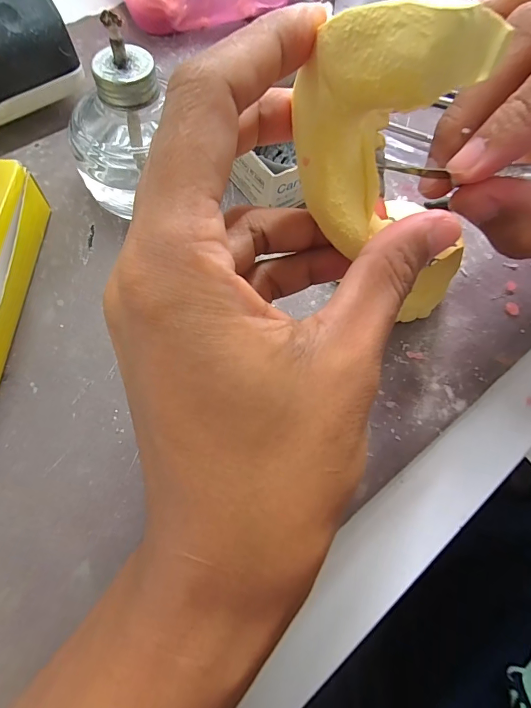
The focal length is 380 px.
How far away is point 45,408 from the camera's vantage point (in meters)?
0.17

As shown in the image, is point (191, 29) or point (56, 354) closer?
point (56, 354)

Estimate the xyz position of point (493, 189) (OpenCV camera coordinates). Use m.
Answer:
(0.070, -0.052, 0.118)

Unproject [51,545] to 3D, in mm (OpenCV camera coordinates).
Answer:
(-86, 76, 156)

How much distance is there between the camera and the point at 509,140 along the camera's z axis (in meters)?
0.11

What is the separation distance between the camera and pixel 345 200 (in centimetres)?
11.4

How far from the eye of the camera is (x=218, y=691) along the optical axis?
90 millimetres

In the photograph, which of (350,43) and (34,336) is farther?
(34,336)

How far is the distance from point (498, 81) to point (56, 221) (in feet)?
0.71

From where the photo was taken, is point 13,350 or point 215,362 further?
point 13,350

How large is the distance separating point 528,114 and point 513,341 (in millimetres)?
130

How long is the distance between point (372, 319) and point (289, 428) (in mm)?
38

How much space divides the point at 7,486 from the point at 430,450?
18.7 centimetres

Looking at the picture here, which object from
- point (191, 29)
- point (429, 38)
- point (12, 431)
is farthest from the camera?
point (191, 29)

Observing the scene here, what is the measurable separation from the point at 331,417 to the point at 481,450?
128 mm

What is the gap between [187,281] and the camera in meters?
0.08

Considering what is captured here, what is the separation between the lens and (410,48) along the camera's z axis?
2.89 inches

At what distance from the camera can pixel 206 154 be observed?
0.262ft

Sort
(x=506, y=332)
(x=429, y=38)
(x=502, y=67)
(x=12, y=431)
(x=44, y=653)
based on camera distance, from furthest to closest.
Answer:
1. (x=506, y=332)
2. (x=12, y=431)
3. (x=44, y=653)
4. (x=502, y=67)
5. (x=429, y=38)

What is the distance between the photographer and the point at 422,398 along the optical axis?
0.620 feet

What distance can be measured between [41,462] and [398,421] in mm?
162

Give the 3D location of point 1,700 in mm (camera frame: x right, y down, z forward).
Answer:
(-92, 119, 137)

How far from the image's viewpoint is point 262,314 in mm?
95
